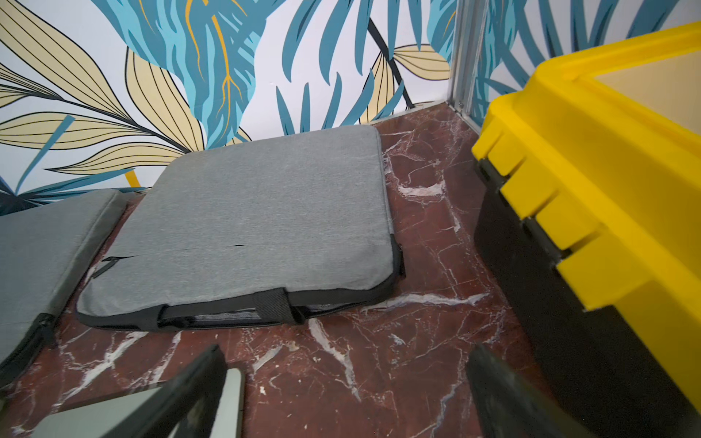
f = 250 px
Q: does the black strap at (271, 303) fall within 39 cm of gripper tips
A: Yep
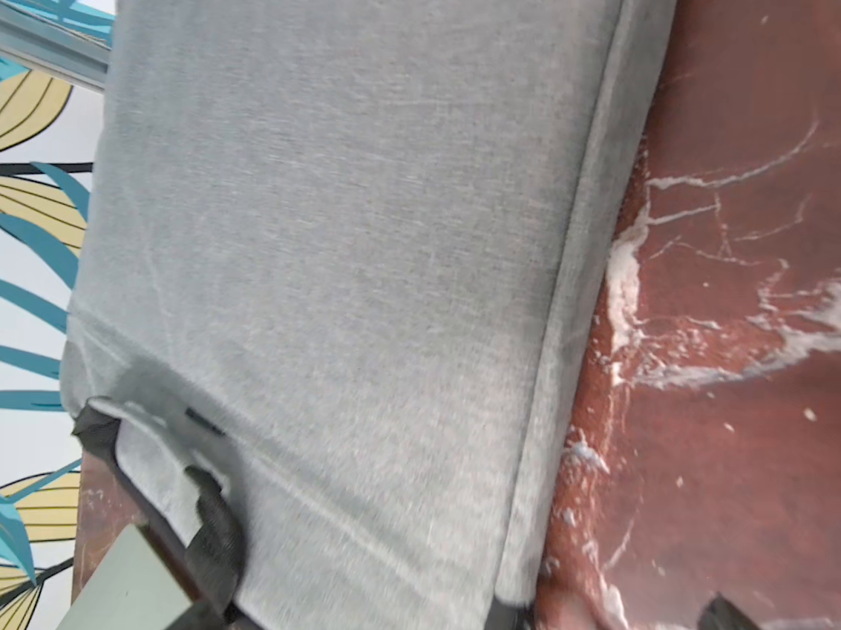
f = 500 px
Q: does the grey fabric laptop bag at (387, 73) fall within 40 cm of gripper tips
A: Yep
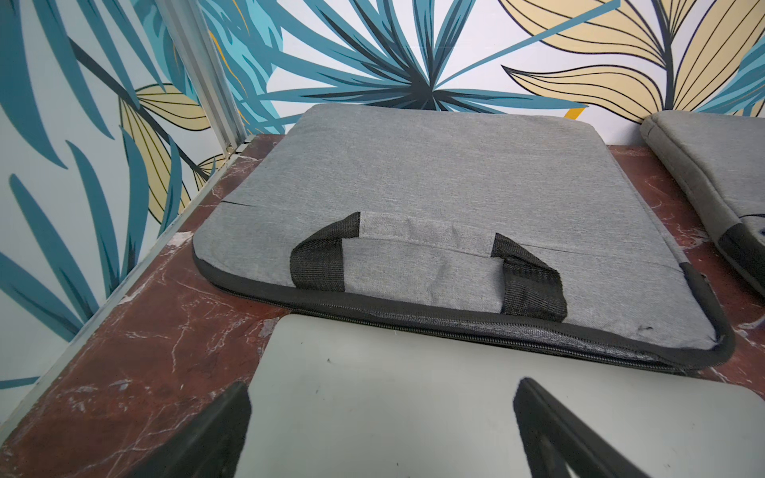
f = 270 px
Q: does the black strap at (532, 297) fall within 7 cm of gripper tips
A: Nope
